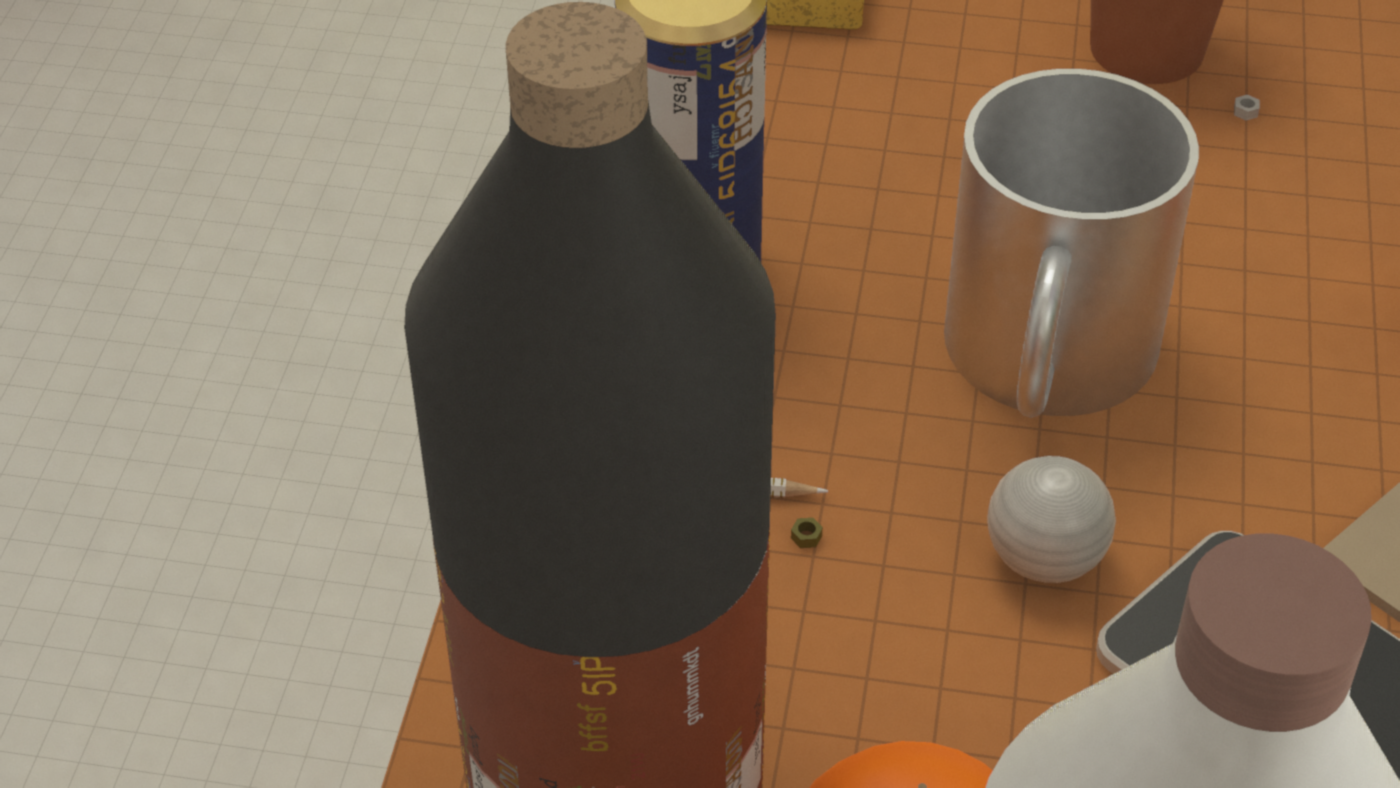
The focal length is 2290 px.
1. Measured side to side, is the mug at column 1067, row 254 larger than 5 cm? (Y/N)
Y
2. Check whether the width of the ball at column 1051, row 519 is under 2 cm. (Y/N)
N
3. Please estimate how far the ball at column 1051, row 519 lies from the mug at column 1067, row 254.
9.2 cm
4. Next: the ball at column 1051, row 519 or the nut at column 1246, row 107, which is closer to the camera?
The ball
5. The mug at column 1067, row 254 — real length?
12.5 cm
